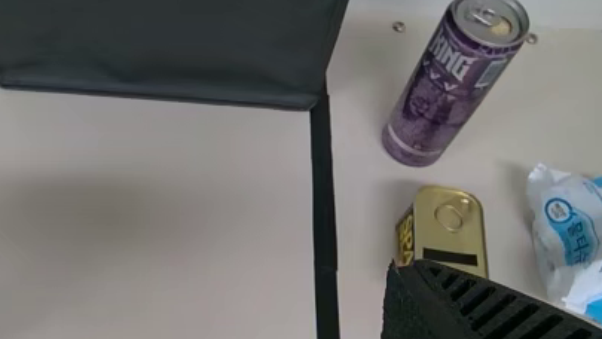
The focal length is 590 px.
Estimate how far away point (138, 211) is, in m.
0.483
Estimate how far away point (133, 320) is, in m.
0.444
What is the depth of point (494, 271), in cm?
48.7
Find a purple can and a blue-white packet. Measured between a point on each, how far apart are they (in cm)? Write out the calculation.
Purple can: pixel (482, 33), depth: about 39.1 cm
Blue-white packet: pixel (598, 272), depth: about 42.2 cm
Gap in the image plane: about 19.1 cm
Depth gap = 42.2 - 39.1 = 3.1 cm
Total distance = sqrt(gap in the image plane^2 + depth gap^2) = sqrt(19.1^2 + 3.1^2) = 19.3 cm
